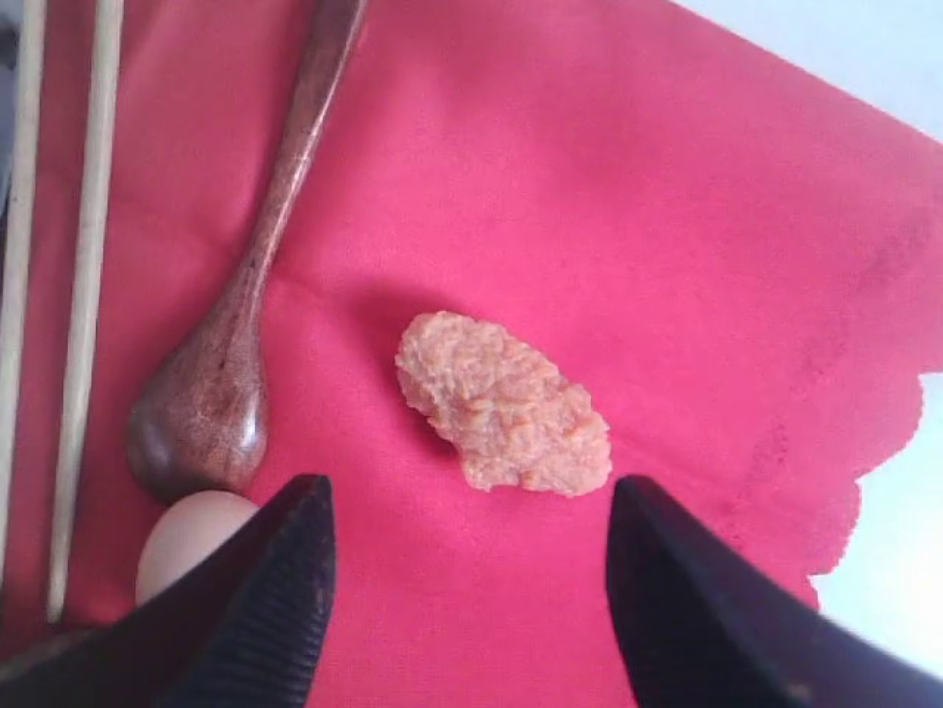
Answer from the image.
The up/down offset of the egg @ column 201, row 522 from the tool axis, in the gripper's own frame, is 4 centimeters down.
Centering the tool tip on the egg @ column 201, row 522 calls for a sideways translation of 7 centimeters left.
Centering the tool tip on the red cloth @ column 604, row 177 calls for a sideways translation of 4 centimeters right.
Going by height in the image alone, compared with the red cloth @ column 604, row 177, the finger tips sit lower.
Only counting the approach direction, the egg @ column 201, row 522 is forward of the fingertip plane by 6 centimeters.
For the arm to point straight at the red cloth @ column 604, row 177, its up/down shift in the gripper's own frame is 4 centimeters up.
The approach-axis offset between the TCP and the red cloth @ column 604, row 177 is 12 centimeters.
